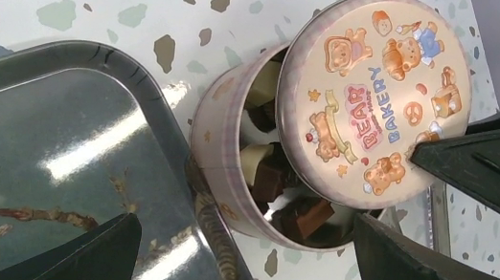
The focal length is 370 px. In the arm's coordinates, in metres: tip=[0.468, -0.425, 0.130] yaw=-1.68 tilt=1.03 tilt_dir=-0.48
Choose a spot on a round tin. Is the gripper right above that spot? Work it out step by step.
Round tin: at (375, 79)
Going straight down, the gripper lands at: (166, 210)
Error right in the image: about 0.097 m
Error up in the image: about 0.079 m
Image right, in the arm's axes = (cos(yaw), sin(yaw)) = (cos(-1.68), sin(-1.68)) = (-0.109, -0.994)
Image up, in the arm's axes = (-sin(yaw), cos(yaw)) = (0.994, -0.109)
Move = error right * image right + error up * image up = 0.097 * (-0.109, -0.994) + 0.079 * (0.994, -0.109) = (0.068, -0.105) m
New position = tip + move = (0.468, -0.425) + (0.068, -0.105) = (0.536, -0.530) m
Distance to move = sqrt(0.068^2 + (-0.105)^2) = 0.125 m
Lined up (within 0.02 m)? 0.125 >= 0.02, so no
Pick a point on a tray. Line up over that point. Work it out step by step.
Tray: at (69, 140)
Going straight down, the gripper lands at: (166, 210)
Error right in the image: about -0.057 m
Error up in the image: about 0.040 m
Image right, in the arm's axes = (cos(yaw), sin(yaw)) = (cos(-1.68), sin(-1.68)) = (-0.109, -0.994)
Image up, in the arm's axes = (-sin(yaw), cos(yaw)) = (0.994, -0.109)
Move = error right * image right + error up * image up = -0.057 * (-0.109, -0.994) + 0.040 * (0.994, -0.109) = (0.046, 0.052) m
New position = tip + move = (0.468, -0.425) + (0.046, 0.052) = (0.514, -0.373) m
Distance to move = sqrt(0.046^2 + 0.052^2) = 0.069 m
Lined up before the move (within 0.02 m)? 0.069 >= 0.02, so no
